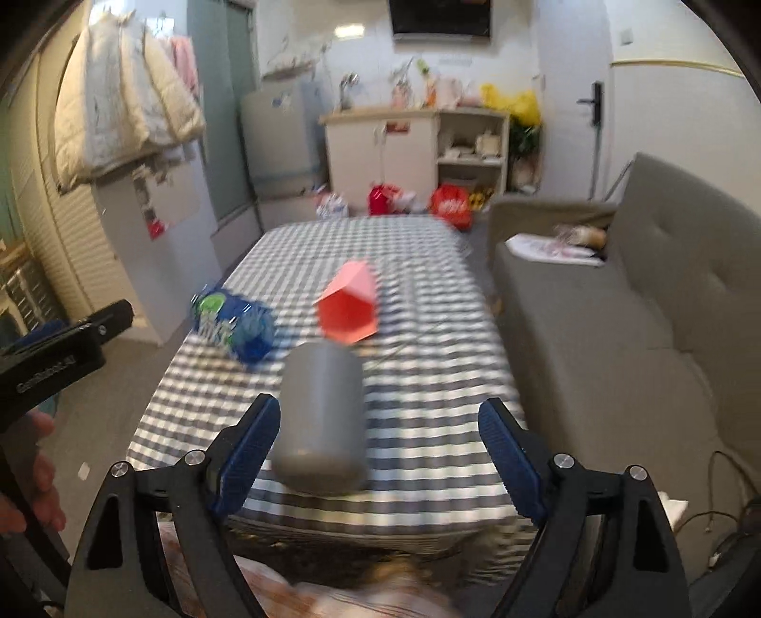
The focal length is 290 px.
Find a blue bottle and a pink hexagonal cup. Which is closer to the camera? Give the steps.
Blue bottle: pixel (233, 326), depth ≈ 26.4 cm
Pink hexagonal cup: pixel (352, 309), depth ≈ 29.9 cm
Comparison: 26.4 < 29.9
Closer: blue bottle
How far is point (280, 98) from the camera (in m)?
1.382
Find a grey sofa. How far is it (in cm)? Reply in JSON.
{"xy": [618, 333], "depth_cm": 55.5}
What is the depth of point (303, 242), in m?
0.548
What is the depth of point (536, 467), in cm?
6.8
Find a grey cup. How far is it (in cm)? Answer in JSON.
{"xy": [321, 413], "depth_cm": 17.6}
